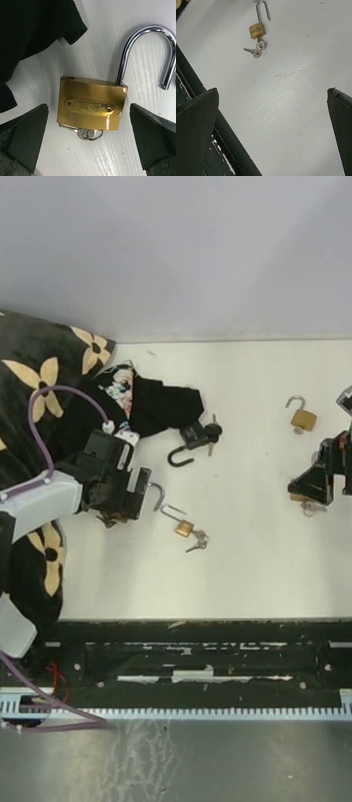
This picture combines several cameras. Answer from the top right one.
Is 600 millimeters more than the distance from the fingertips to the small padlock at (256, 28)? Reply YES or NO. YES.
